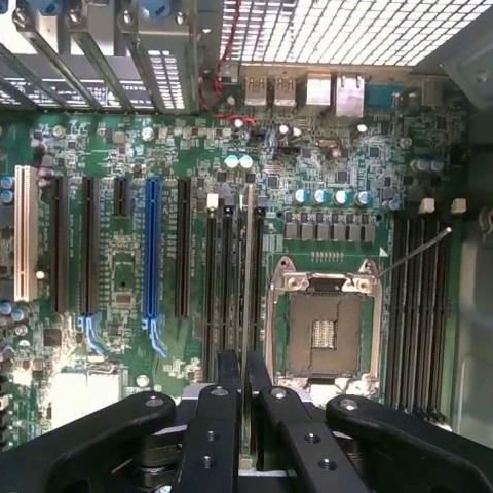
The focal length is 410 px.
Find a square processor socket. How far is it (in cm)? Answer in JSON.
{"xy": [324, 320], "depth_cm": 26.9}
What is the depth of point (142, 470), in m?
0.098
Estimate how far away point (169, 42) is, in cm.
16.1
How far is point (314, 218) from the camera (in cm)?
26.7
